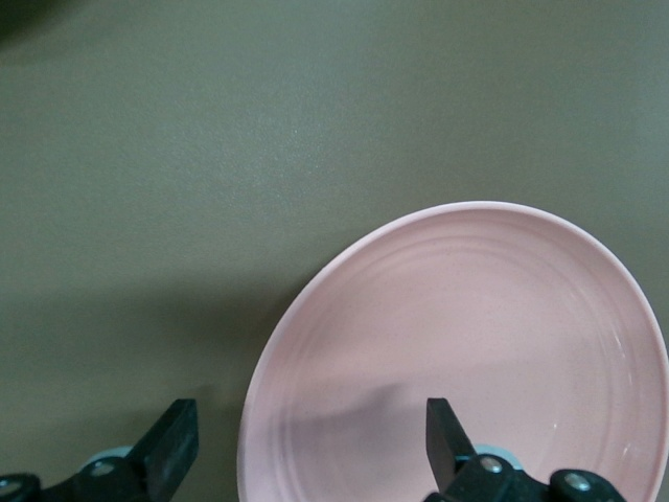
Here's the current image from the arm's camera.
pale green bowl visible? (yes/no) no
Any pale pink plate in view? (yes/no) yes
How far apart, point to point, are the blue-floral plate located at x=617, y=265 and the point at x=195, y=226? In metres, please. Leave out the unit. not in this picture
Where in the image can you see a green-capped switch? not in view
